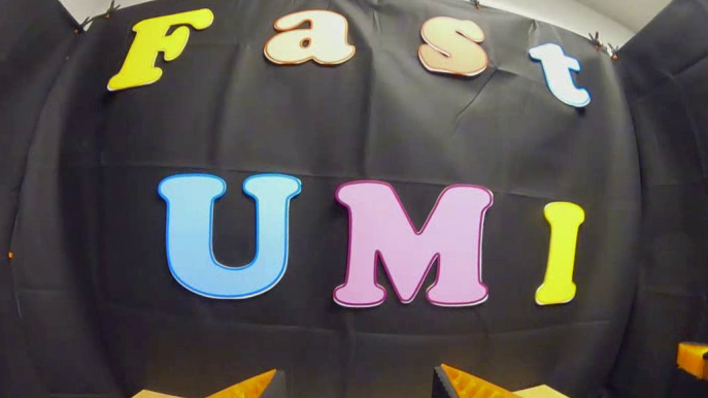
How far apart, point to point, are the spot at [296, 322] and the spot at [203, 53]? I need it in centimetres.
About 83.4 centimetres, straight-line.
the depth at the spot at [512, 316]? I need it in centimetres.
Roughly 70.0 centimetres from the viewpoint.
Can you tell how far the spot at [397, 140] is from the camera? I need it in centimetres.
I'd estimate 75.2 centimetres.
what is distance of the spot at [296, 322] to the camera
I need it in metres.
I'd estimate 0.691 metres.
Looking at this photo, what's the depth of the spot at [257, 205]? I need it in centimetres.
Depth: 71.2 centimetres.
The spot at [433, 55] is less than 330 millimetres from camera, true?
No.
